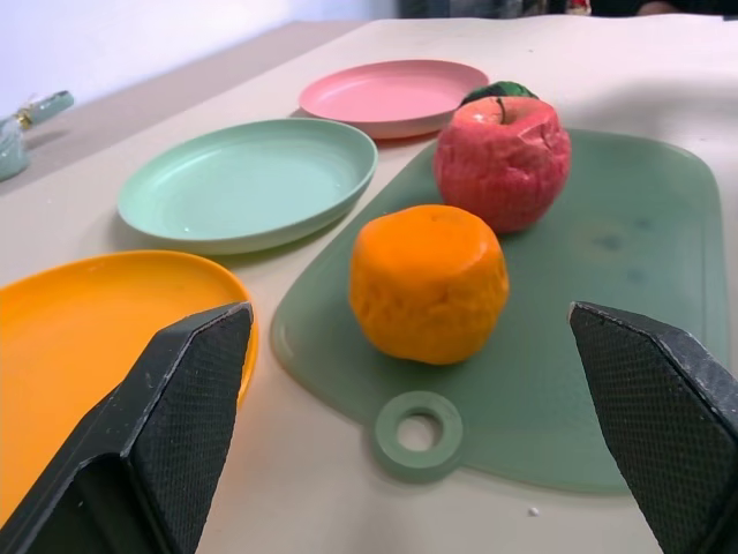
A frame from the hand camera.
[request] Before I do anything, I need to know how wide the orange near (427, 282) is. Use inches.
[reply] 2.6
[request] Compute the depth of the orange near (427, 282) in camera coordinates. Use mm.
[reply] 173
